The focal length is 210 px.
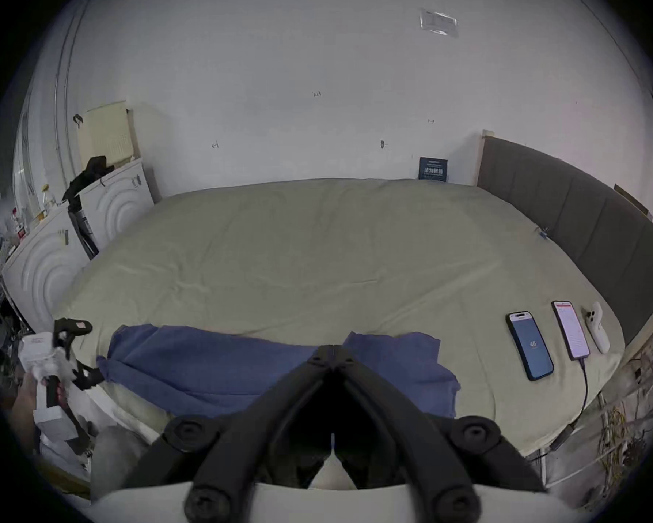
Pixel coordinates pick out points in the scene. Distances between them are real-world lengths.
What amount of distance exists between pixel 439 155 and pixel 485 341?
1.08m

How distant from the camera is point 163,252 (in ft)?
1.81

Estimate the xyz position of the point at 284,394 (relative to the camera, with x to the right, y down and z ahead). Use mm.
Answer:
(-16, 49, 65)

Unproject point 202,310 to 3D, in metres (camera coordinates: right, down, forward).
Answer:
(-0.255, 0.102, 0.374)

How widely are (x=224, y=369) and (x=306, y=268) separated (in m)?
0.27

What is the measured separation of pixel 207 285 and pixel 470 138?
1.41 metres

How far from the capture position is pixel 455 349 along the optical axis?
278 millimetres

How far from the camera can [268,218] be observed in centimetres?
67.5

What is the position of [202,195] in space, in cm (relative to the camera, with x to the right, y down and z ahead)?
(-72.7, -37.9, 103.4)

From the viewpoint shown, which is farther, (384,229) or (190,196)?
(190,196)

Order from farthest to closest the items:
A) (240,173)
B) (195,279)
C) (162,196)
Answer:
1. (162,196)
2. (240,173)
3. (195,279)

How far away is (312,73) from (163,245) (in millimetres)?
1036

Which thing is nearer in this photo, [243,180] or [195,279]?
[195,279]

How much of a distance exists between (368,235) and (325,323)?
292 mm

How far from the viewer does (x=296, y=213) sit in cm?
69.7

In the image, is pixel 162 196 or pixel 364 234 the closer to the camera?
pixel 364 234

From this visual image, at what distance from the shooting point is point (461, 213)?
0.63 m

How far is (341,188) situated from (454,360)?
80.2 cm

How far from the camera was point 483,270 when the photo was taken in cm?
40.1

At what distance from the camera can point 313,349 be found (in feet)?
1.00

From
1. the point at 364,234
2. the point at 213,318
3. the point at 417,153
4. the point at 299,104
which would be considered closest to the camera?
the point at 213,318

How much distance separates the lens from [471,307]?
0.34m

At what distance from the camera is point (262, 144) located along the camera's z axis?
3.331 feet
